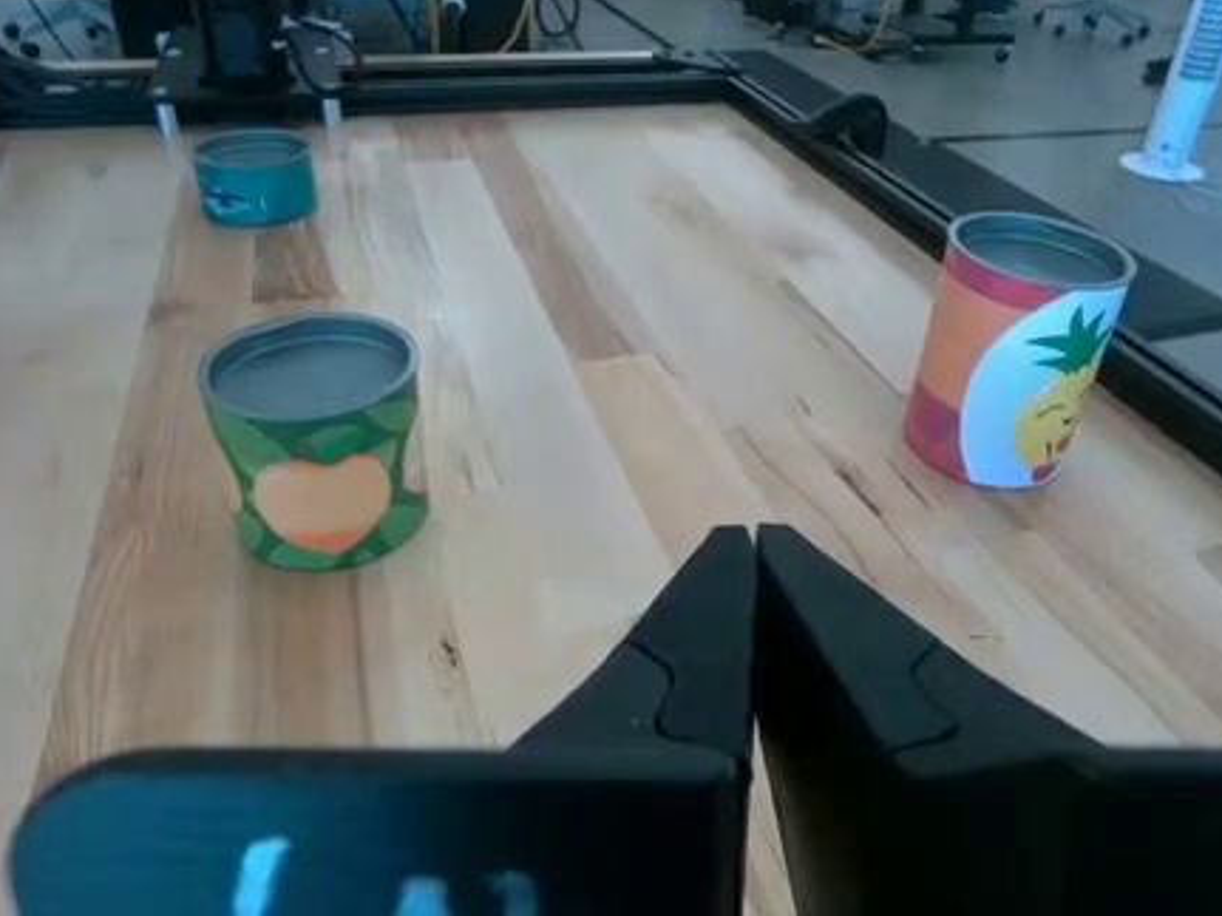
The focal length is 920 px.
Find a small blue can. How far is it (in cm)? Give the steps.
Position in the image: (250, 163)
Endpoints: (197, 178), (313, 178)
Size in the image = 313 - 197 = 116 px
Physical size ~ 6.0 cm
Distance from the camera = focal length * physical size / size in the image = 920 * 6.0 / 116 = 47.6 cm
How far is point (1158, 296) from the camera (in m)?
2.716
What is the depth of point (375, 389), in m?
0.286
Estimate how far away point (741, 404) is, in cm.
38.7
